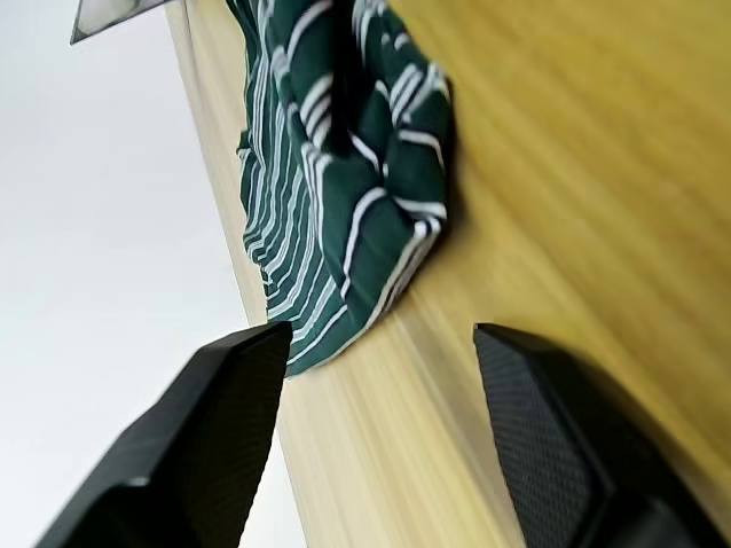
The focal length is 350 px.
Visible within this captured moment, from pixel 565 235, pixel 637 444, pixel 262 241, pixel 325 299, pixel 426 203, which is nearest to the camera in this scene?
pixel 637 444

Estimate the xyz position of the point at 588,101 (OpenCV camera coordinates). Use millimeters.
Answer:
(42, -32, 67)

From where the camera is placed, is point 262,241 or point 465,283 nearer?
point 465,283

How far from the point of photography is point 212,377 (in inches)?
2.42

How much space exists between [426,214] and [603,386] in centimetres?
5.8

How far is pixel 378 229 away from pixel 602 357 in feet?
0.21

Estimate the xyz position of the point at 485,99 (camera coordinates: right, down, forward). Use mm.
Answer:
(30, -43, 88)

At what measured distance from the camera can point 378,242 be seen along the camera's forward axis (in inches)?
4.25

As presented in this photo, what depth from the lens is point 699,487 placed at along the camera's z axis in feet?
0.18

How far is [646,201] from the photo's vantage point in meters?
0.06

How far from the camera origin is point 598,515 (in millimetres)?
46

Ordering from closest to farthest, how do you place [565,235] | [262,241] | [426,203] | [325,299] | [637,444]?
[637,444]
[565,235]
[426,203]
[325,299]
[262,241]

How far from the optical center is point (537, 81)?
75 mm

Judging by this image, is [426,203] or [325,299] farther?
[325,299]

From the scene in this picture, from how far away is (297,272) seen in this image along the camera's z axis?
0.23 m

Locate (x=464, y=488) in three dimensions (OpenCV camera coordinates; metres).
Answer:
(0.035, 0.076, 0.118)

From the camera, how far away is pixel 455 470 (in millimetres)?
121

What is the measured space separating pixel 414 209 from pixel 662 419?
0.233ft

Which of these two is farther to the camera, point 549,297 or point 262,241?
point 262,241

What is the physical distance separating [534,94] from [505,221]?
2.7cm

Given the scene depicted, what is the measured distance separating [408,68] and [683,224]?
7.6cm

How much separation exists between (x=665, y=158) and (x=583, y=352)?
0.04 m

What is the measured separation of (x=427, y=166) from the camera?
95mm
